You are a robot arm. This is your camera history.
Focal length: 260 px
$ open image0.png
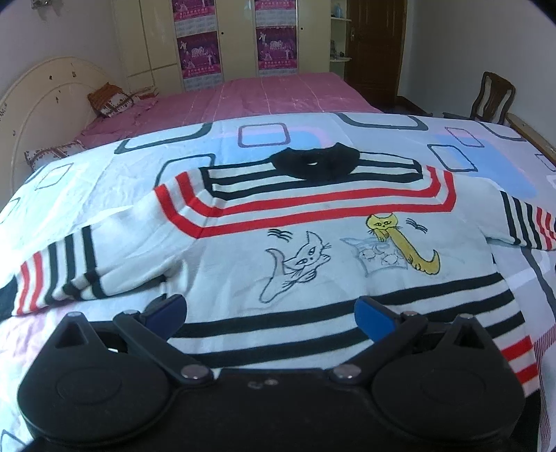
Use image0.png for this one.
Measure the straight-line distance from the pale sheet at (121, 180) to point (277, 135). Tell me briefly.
Estimated: 0.316 m.
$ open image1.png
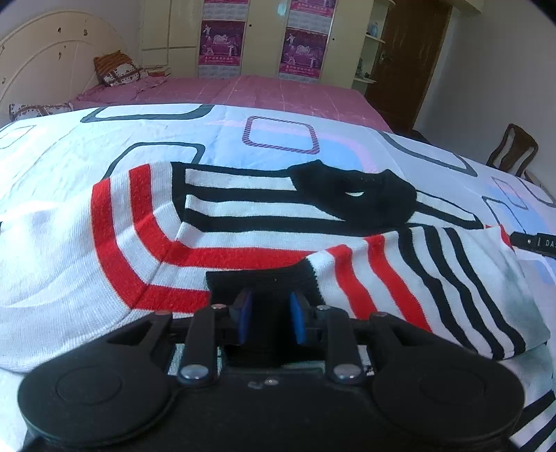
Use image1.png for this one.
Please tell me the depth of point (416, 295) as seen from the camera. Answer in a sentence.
I'd say 0.165 m.
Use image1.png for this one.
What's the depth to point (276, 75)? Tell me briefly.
Around 1.983 m.
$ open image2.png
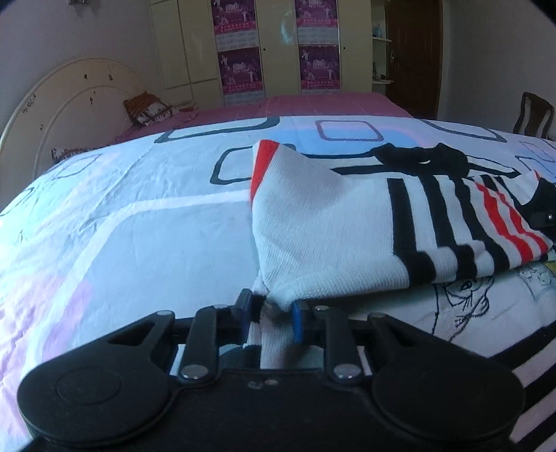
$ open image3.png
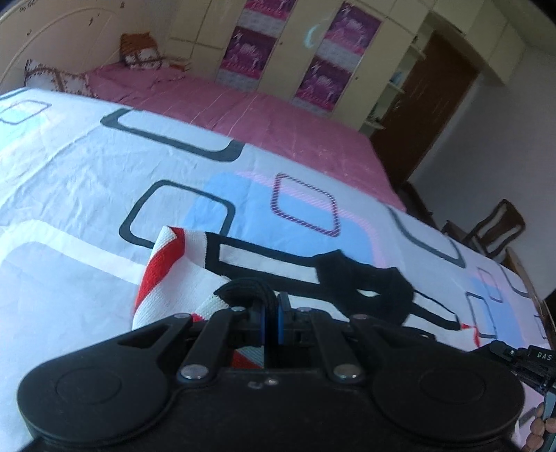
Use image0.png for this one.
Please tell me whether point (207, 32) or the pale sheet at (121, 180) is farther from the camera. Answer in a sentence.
Point (207, 32) is deeper.
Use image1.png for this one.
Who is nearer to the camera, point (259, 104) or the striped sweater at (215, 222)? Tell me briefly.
The striped sweater at (215, 222), by the look of it.
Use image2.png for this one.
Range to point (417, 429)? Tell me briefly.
0.036 m or so.
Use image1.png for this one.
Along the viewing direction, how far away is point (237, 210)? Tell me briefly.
Roughly 0.214 m.
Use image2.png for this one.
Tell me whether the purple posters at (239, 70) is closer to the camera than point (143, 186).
No
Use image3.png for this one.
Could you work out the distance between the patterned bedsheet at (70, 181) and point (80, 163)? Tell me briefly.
About 0.038 m.
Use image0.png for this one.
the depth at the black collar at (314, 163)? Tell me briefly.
0.409 m from the camera.
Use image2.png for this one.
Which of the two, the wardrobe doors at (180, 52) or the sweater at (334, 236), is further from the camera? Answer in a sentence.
The wardrobe doors are further away.
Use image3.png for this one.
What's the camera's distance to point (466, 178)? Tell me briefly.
Approximately 2.152 m.
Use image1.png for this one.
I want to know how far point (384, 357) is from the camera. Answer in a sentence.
That's 0.067 m.
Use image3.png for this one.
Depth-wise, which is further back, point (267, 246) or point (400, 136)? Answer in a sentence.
Point (400, 136), it's more distant.
